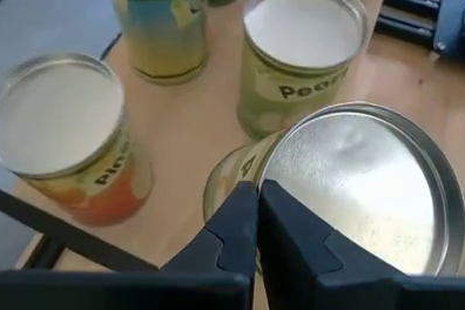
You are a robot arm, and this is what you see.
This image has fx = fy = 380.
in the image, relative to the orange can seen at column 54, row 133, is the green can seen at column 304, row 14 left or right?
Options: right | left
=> right
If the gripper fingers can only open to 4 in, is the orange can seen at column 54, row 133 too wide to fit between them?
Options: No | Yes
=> No
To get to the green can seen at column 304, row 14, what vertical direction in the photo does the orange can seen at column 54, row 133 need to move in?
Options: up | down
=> up
